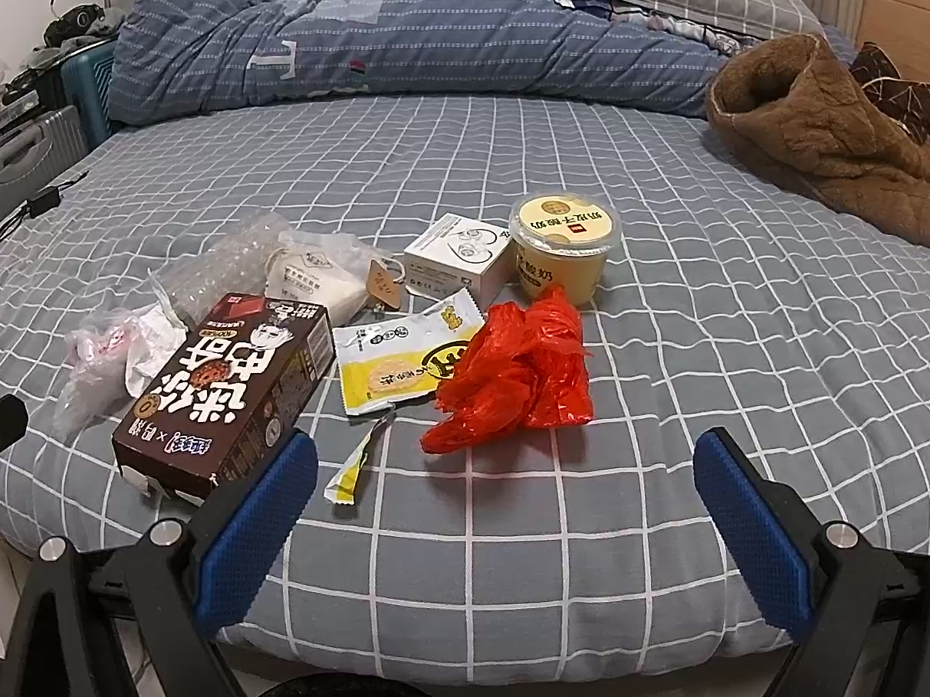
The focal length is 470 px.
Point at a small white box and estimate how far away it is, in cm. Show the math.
Position in the image: (456, 262)
Opposite edges: (405, 248), (511, 270)
Size in the image = sqrt((511 - 405)**2 + (270 - 248)**2) = 108 px
Actual size ~ 8.5 cm
Depth = focal length * actual size / size in the image = 470 * 8.5 / 108 = 37.0 cm
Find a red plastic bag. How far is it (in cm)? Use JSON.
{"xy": [521, 381], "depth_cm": 23.1}
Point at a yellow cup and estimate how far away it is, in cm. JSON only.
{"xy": [563, 247], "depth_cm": 32.9}
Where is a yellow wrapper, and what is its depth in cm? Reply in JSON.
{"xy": [399, 369], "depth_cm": 30.8}
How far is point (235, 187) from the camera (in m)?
0.552
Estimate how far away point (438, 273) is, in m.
0.355
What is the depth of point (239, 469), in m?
0.204
